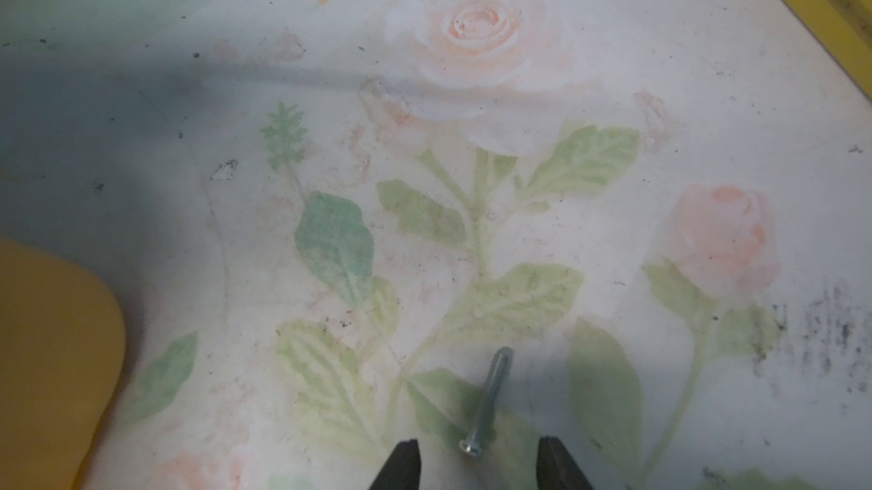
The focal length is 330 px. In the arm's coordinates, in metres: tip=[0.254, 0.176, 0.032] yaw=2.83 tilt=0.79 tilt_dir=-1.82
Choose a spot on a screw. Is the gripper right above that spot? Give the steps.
Screw: at (469, 444)
Spot straight below the gripper: (475, 440)
Error right in the picture ≈ -0.002 m
Error up in the picture ≈ -0.001 m
Picture right, in the arm's axes = (cos(yaw), sin(yaw)) = (cos(2.83), sin(2.83)) = (-0.952, 0.307)
Picture up, in the arm's axes = (-sin(yaw), cos(yaw)) = (-0.307, -0.952)
Move = error right × picture right + error up × picture up = -0.002 × (-0.952, 0.307) + (-0.001) × (-0.307, -0.952) = (0.002, 0.000) m
Goal = tip + move = (0.254, 0.176) + (0.002, 0.000) = (0.256, 0.176) m
Distance to move = √(0.002² + 0.000²) = 0.002 m
Lined up (within 0.02 m)? 0.002 < 0.02, so yes
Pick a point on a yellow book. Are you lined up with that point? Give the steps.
Yellow book: at (847, 12)
Spot straight below the gripper: (475, 440)
Error right in the picture ≈ 0.170 m
Error up in the picture ≈ 0.169 m
Picture right, in the arm's axes = (cos(yaw), sin(yaw)) = (cos(2.83), sin(2.83)) = (-0.952, 0.307)
Picture up, in the arm's axes = (-sin(yaw), cos(yaw)) = (-0.307, -0.952)
Move = error right × picture right + error up × picture up = 0.170 × (-0.952, 0.307) + 0.169 × (-0.307, -0.952) = (-0.214, -0.109) m
Goal = tip + move = (0.254, 0.176) + (-0.214, -0.109) = (0.040, 0.067) m
Distance to move = √((-0.214)² + (-0.109)²) = 0.240 m
Lined up (within 0.02 m)? 0.240 ≥ 0.02, so no
